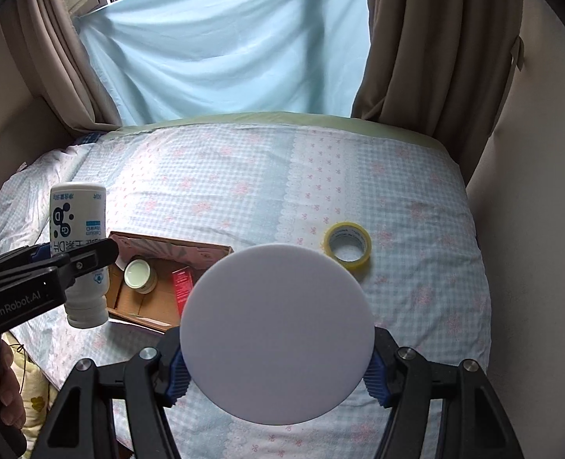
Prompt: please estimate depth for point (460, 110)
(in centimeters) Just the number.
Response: 57.2

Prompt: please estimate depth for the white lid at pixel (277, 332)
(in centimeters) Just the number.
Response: 7.2

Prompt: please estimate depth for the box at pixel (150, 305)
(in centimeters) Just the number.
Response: 45.4

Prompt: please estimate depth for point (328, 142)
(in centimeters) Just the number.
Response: 65.6

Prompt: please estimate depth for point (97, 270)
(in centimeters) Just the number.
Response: 13.5

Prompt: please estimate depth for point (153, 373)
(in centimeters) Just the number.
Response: 6.3

